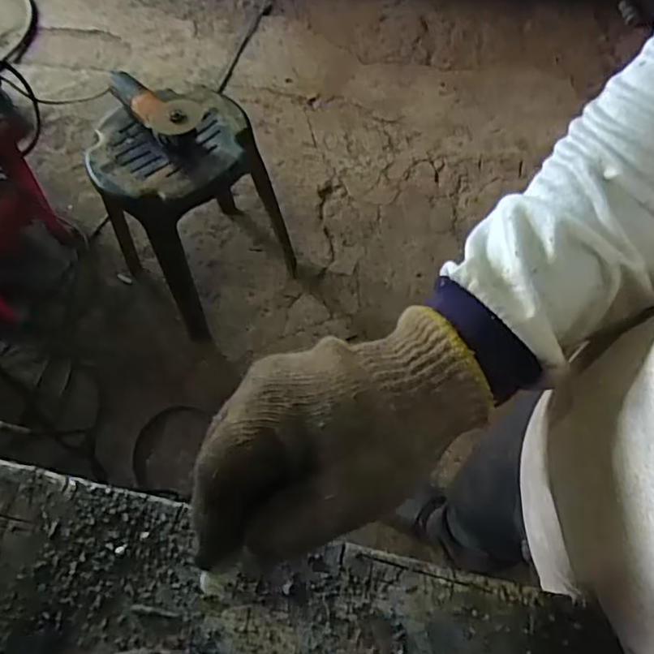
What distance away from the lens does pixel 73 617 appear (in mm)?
327

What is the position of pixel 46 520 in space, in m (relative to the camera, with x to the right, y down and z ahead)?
(-0.165, 0.114, 0.353)

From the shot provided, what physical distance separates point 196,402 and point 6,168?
0.711 m

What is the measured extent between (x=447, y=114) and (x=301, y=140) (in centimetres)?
43.5

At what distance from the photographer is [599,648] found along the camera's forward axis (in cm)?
28.8

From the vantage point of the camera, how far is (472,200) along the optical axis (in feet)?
5.182

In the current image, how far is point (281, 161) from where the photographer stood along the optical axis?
1.660 metres

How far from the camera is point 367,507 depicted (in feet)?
0.821

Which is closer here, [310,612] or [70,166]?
[310,612]

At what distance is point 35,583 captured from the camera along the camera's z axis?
1.105 ft

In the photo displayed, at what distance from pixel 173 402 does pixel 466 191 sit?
0.931 metres

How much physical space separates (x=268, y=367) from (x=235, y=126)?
39.14 inches

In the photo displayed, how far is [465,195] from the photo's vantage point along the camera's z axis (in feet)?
5.223

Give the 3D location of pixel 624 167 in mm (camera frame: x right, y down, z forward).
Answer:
(136, -73, 274)

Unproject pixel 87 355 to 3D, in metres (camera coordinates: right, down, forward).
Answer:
(-0.564, 0.068, 1.408)

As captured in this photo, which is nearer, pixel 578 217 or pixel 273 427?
pixel 273 427

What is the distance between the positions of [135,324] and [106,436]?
0.951 ft

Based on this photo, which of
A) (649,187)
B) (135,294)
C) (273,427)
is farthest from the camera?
(135,294)

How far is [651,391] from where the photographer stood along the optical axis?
0.819 feet

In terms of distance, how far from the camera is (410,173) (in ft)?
5.408

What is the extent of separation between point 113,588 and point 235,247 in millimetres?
1294

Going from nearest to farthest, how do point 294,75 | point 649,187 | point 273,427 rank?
point 273,427 → point 649,187 → point 294,75

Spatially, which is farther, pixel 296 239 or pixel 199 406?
pixel 296 239
